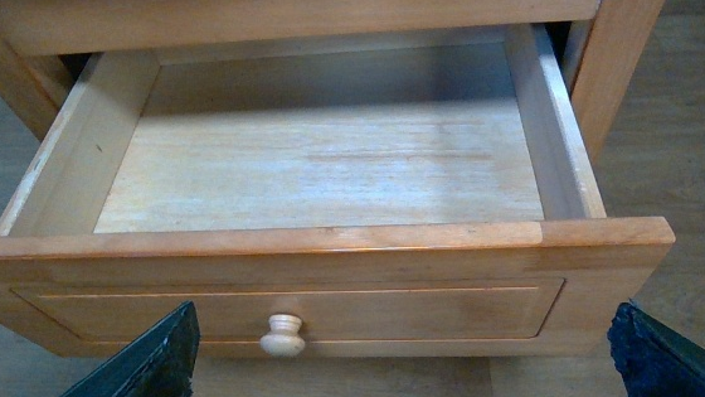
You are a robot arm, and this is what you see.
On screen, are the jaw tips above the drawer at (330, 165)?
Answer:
no
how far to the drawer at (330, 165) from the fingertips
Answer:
29.4 cm
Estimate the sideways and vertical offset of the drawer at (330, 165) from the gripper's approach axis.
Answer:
left 2.7 cm, down 10.0 cm
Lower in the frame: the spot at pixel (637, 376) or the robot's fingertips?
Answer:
the spot at pixel (637, 376)
